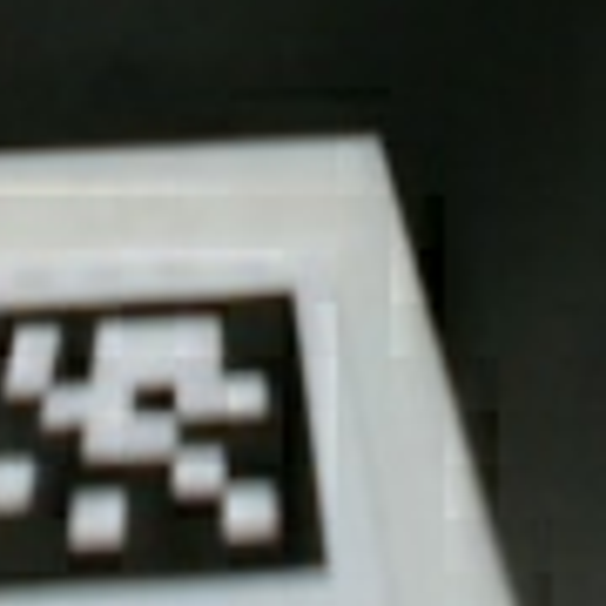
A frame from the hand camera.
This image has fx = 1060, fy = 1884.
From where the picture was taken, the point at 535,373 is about 10.0 cm away.
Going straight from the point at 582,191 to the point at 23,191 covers 4.9 cm.
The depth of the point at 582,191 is 9.7 cm.
